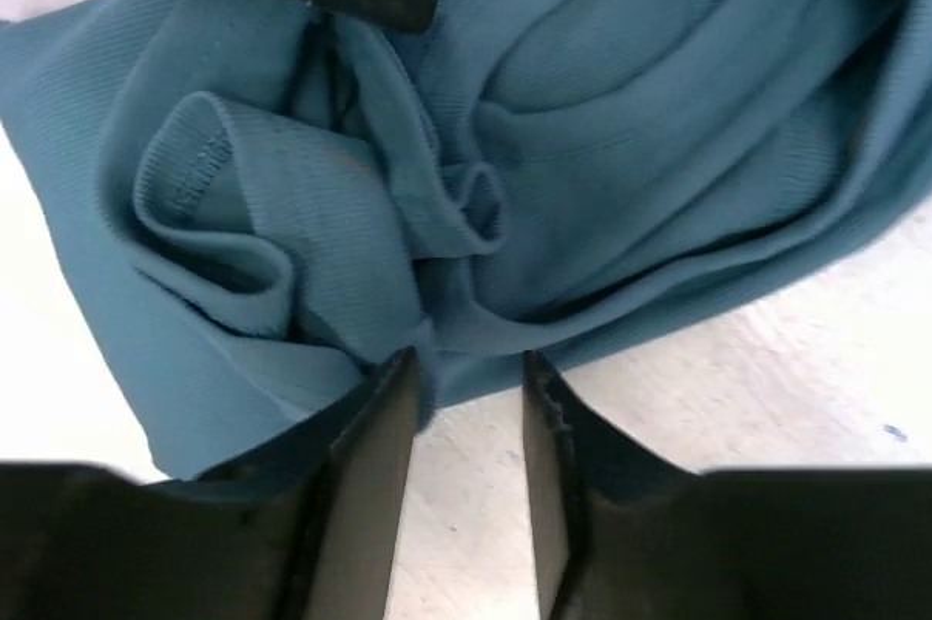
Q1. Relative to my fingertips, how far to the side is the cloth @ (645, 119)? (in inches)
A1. right by 2.1 inches

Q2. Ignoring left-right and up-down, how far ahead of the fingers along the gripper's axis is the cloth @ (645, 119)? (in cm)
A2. 7.9 centimetres

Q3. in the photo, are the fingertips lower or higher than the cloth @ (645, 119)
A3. lower

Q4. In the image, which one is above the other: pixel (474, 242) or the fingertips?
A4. pixel (474, 242)

